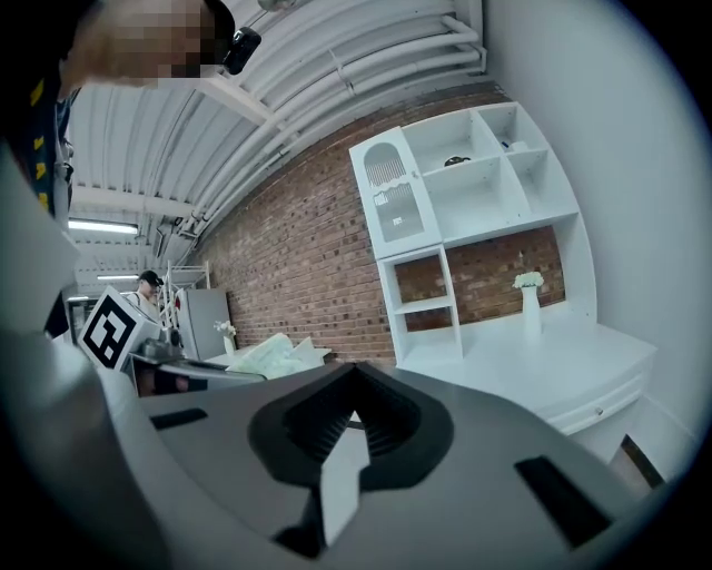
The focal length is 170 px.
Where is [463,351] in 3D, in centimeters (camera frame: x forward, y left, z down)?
(65.9, -48.9, 32.1)

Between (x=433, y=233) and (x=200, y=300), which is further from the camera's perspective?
(x=200, y=300)

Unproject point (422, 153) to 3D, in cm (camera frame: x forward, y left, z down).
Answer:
(85.1, -40.7, -79.0)

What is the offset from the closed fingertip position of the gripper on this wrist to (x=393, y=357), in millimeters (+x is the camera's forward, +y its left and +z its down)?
(963, -259, 471)

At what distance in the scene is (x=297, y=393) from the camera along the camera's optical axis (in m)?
0.07

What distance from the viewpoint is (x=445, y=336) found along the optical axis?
836mm

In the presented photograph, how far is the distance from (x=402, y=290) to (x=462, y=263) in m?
0.40

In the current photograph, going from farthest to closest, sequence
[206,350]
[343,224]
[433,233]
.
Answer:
[206,350] > [343,224] > [433,233]

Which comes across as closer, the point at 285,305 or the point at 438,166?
the point at 438,166

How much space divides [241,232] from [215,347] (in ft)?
4.63

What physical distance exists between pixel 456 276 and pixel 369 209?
0.62m

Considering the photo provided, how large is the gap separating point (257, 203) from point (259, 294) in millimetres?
1023

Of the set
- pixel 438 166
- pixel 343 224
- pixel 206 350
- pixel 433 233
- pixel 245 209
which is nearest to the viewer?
pixel 433 233

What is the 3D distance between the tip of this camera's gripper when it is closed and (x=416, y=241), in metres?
0.67

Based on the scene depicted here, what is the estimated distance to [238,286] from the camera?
5.918ft

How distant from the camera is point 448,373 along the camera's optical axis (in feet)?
1.82

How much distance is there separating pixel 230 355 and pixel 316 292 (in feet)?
3.56

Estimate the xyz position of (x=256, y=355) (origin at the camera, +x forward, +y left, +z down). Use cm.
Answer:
(15.3, 10.5, 7.9)

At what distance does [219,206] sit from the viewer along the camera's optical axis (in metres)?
1.71

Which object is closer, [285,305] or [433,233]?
[433,233]

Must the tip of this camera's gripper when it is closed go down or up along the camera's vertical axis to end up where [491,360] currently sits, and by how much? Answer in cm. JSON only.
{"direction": "down", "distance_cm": 26.1}

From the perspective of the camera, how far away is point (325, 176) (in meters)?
1.26

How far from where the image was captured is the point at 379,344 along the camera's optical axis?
1.11 m

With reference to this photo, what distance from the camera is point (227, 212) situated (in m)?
1.94

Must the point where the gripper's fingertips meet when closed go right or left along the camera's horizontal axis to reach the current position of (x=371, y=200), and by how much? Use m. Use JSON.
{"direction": "right", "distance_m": 0.078}

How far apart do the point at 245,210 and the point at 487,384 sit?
8.264 ft

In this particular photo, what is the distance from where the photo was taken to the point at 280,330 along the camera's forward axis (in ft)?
4.93
